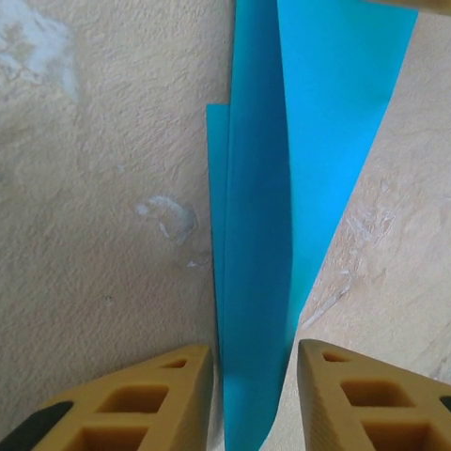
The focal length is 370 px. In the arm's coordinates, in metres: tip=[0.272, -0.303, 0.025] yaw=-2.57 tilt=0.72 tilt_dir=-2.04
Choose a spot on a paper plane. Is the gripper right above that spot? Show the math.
Paper plane: pixel (257, 282)
Spot straight below the gripper: (241, 350)
Error right in the picture ≈ 0.004 m
Error up in the picture ≈ 0.018 m
Picture right, in the arm's axes = (cos(yaw), sin(yaw)) = (cos(-2.57), sin(-2.57)) = (-0.841, -0.541)
Picture up, in the arm's axes = (-sin(yaw), cos(yaw)) = (0.541, -0.841)
Move = error right × picture right + error up × picture up = 0.004 × (-0.841, -0.541) + 0.018 × (0.541, -0.841) = (0.006, -0.017) m
New position = tip + move = (0.272, -0.303) + (0.006, -0.017) = (0.278, -0.320) m
Length of the move = √(0.006² + (-0.017)²) = 0.018 m
Lined up (within 0.02 m)? 0.018 < 0.02, so yes
